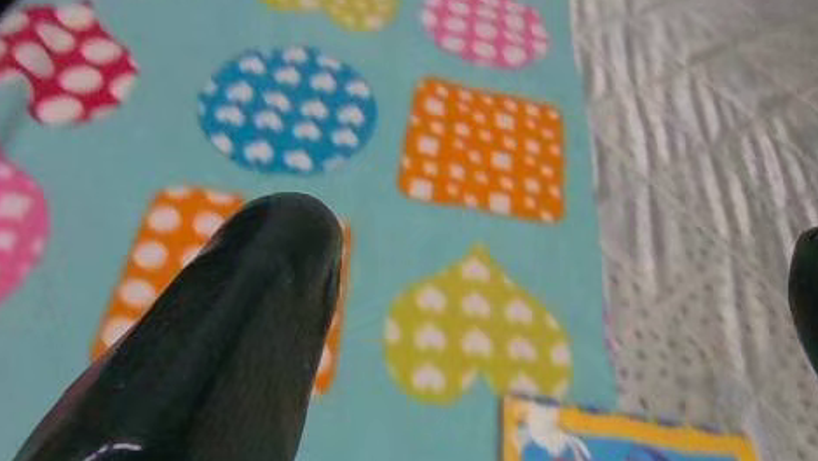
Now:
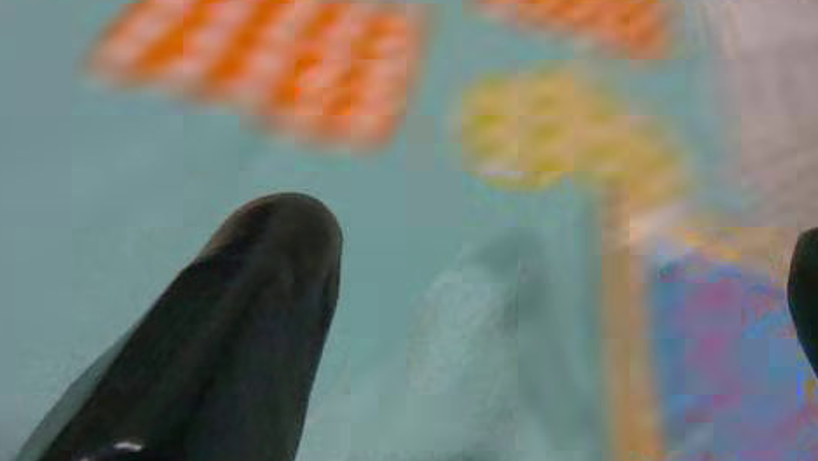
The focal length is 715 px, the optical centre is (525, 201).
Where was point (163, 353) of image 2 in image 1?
on the gripper
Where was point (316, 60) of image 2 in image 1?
hidden
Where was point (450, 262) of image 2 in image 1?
out of view
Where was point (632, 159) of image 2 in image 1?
[535, 334]
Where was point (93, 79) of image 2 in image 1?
hidden
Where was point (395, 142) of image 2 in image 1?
[339, 376]
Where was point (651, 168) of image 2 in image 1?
[551, 339]
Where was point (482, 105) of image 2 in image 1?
[409, 311]
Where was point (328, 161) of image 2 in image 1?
hidden
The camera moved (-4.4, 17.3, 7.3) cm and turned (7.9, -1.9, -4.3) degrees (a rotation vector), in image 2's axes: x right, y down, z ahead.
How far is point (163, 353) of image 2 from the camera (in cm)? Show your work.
Same point in image 1: it moves with the camera, so can't triangulate
Estimated depth: about 6.3 cm
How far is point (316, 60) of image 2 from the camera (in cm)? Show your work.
Same point in image 1: hidden, so can't triangulate
Estimated depth: about 34.1 cm
